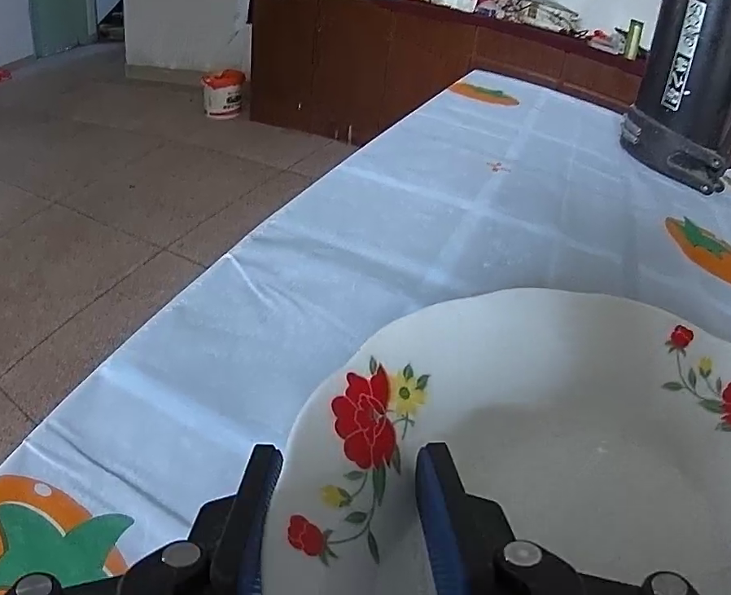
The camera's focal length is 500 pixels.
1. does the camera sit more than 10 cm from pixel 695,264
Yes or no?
Yes
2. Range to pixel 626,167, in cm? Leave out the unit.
43.1
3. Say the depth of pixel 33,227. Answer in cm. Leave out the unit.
170.4
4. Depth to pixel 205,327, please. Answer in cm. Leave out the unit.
20.2
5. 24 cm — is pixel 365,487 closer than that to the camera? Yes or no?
Yes
